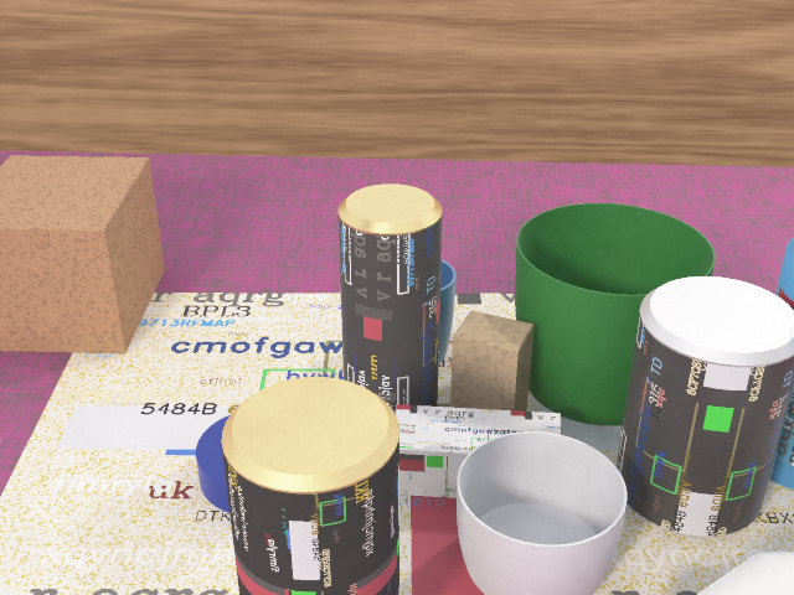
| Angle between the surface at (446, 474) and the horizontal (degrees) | 90 |
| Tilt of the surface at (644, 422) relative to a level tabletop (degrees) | 90 |
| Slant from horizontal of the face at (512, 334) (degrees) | 0 |
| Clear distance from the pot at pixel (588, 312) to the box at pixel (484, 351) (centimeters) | 0.6 |
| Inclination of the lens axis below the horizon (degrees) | 31 |
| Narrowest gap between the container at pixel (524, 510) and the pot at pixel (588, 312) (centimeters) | 6.5 |
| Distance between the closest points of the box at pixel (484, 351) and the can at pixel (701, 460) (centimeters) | 5.7 |
